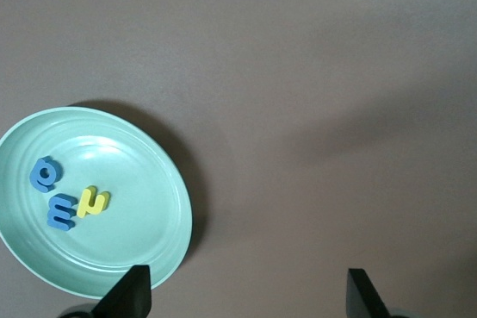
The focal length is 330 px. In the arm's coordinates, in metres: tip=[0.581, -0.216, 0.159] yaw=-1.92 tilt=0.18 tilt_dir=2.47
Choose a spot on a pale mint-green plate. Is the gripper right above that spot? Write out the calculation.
Pale mint-green plate: pixel (102, 152)
Spot straight below the gripper: (269, 179)
Gap right in the picture ≈ -0.161 m
Gap up in the picture ≈ 0.030 m
Picture right, in the arm's axes = (cos(yaw), sin(yaw)) = (cos(-1.92), sin(-1.92)) = (-0.342, -0.940)
Picture up, in the arm's axes = (-sin(yaw), cos(yaw)) = (0.940, -0.342)
Move = gap right × picture right + gap up × picture up = -0.161 × (-0.342, -0.940) + 0.030 × (0.940, -0.342) = (0.083, 0.141) m
Target = tip + move = (0.581, -0.216) + (0.083, 0.141) = (0.664, -0.075) m
Length of the move = √(0.083² + 0.141²) = 0.164 m
Lined up (within 0.02 m)? 0.164 ≥ 0.02, so no
